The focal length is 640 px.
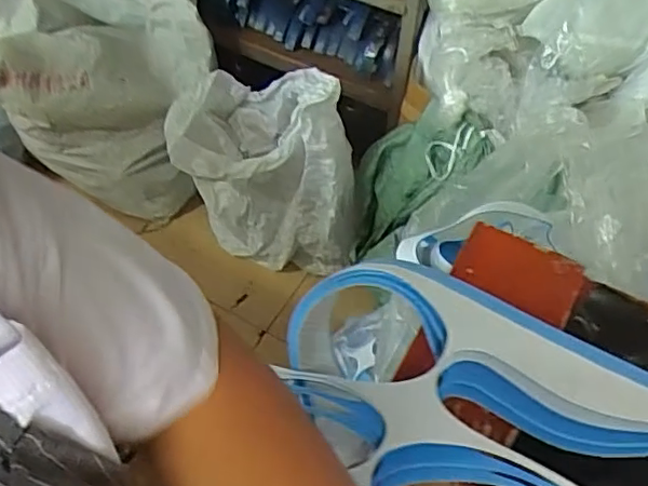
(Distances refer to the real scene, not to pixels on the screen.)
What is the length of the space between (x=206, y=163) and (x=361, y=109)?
39.1 centimetres

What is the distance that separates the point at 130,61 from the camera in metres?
1.471

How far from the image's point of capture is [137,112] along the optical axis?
1.510 metres

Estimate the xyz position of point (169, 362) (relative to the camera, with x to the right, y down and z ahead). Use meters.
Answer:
(-0.077, 0.059, 0.318)

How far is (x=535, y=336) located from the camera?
1.653ft

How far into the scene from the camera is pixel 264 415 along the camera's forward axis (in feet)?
1.176

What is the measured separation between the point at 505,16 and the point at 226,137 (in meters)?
0.663

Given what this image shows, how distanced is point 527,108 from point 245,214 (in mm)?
703

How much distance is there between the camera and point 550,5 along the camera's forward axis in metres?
1.235

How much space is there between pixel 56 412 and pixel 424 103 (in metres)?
1.132

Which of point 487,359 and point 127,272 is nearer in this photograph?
point 127,272

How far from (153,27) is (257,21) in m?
0.233

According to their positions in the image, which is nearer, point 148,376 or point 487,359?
point 148,376

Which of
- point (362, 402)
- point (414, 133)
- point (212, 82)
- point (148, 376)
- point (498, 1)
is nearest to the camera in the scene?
point (148, 376)

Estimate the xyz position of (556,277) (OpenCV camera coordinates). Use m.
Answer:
(0.217, 0.032, 0.599)

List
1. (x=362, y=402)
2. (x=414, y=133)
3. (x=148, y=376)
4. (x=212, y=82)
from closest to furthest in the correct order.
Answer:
(x=148, y=376), (x=362, y=402), (x=414, y=133), (x=212, y=82)

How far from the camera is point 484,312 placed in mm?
508

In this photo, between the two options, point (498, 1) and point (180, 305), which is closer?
point (180, 305)

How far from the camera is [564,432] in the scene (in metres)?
0.496

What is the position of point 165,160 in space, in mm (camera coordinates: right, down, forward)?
(-383, -200, 1559)

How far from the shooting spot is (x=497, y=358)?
498 mm

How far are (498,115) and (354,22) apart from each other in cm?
43.3

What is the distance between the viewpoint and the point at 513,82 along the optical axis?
4.125 feet
